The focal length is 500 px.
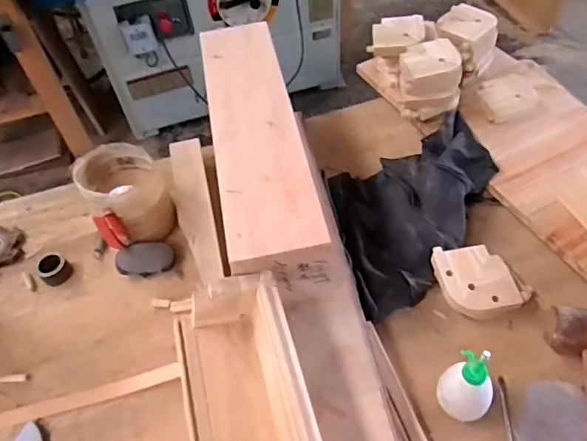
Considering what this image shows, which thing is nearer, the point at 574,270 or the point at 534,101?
the point at 574,270

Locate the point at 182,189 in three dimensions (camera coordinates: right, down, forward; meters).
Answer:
(-0.187, -0.052, 0.839)

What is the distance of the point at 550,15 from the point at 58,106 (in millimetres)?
2029

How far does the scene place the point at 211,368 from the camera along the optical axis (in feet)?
1.902

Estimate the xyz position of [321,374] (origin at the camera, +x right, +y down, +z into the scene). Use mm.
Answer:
(34, 186, 602)

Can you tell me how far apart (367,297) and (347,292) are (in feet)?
0.174

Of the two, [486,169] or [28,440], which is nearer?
[28,440]

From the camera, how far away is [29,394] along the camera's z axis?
68.3cm

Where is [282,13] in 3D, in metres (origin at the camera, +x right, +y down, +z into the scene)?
(-0.038, -0.733, 1.764)

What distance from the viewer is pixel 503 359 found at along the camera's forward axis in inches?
26.05

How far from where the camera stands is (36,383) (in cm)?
69.1

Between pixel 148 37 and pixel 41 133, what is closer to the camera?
pixel 148 37

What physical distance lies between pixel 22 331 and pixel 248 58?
0.540 m

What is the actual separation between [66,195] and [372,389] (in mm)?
642

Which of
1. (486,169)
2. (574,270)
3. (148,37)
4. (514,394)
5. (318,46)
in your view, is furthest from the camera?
(318,46)

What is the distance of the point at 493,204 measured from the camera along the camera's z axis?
795 mm

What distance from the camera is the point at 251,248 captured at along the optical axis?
0.587 m

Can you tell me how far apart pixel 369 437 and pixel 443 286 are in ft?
0.794

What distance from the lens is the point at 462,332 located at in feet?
2.246

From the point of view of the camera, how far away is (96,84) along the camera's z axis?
2.240 meters

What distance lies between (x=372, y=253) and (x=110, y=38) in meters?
1.371

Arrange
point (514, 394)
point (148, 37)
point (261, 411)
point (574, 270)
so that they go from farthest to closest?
point (148, 37) → point (574, 270) → point (514, 394) → point (261, 411)

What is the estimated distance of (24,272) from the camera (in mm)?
798
